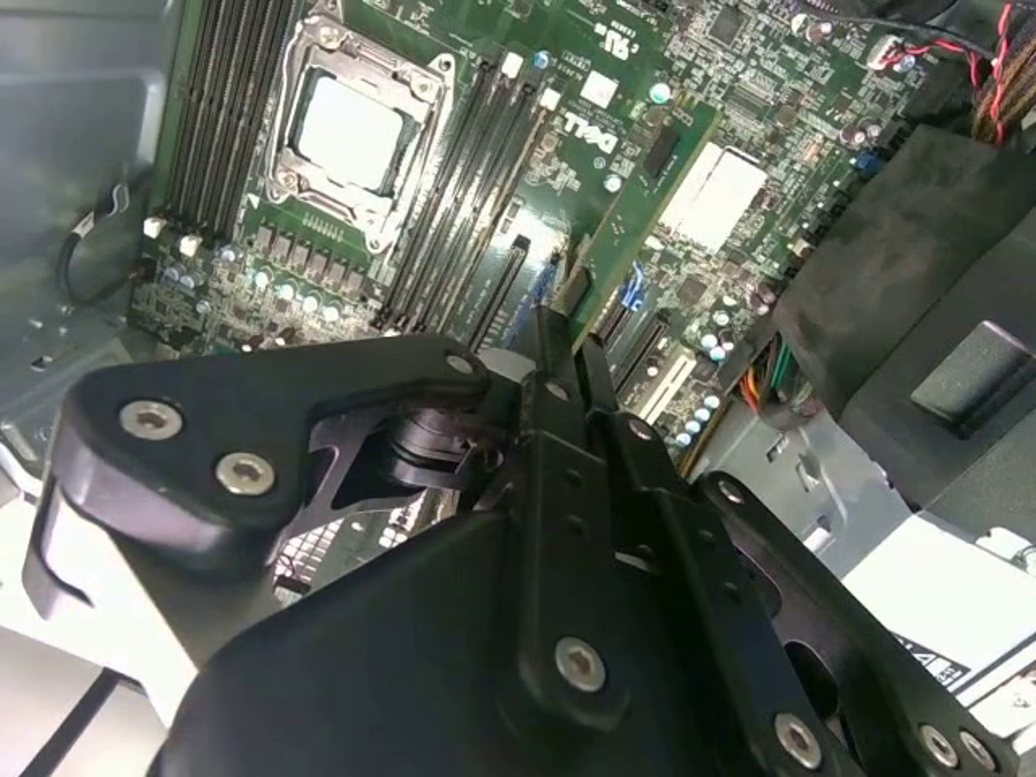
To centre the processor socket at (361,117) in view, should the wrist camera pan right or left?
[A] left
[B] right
[A]
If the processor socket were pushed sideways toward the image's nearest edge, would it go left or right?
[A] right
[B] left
[B]
